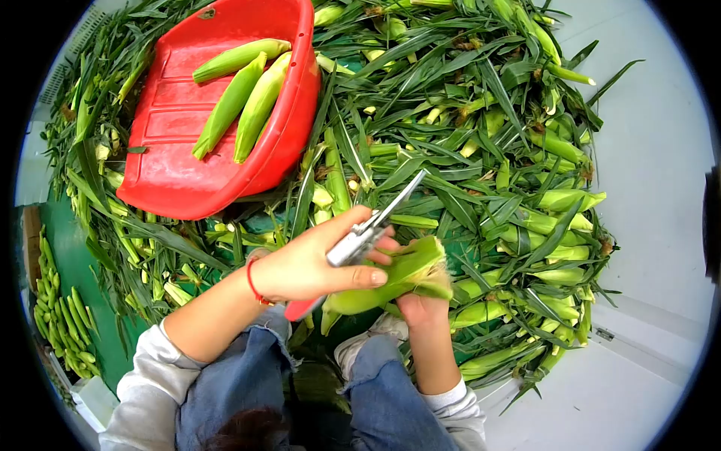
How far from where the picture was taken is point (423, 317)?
11.02 inches

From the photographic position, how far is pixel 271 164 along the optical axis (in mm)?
333

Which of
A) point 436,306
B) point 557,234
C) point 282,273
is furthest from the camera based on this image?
point 557,234

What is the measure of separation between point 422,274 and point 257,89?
0.413 m

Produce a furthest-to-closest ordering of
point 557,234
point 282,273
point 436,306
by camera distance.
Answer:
point 557,234
point 436,306
point 282,273

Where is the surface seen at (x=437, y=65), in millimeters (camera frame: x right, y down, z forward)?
(131, -305, 349)

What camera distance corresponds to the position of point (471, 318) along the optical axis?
53.3 cm

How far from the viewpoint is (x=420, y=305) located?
0.940ft

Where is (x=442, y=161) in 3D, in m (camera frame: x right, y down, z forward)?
(0.153, -0.133, 0.452)

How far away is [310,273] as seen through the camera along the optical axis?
17.9 centimetres

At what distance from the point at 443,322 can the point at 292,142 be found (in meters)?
0.362

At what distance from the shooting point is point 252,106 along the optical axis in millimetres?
343

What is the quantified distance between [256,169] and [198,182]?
247 mm

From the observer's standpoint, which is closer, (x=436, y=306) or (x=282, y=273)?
(x=282, y=273)

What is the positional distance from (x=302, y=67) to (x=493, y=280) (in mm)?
630

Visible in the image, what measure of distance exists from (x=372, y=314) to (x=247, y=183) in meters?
0.474

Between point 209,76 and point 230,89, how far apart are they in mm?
101

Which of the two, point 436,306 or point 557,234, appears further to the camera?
point 557,234

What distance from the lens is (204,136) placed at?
0.340 meters

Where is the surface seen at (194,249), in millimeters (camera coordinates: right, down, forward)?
(-370, 52, 390)

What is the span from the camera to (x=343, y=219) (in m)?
0.213

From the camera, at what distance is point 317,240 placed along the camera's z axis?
196 mm
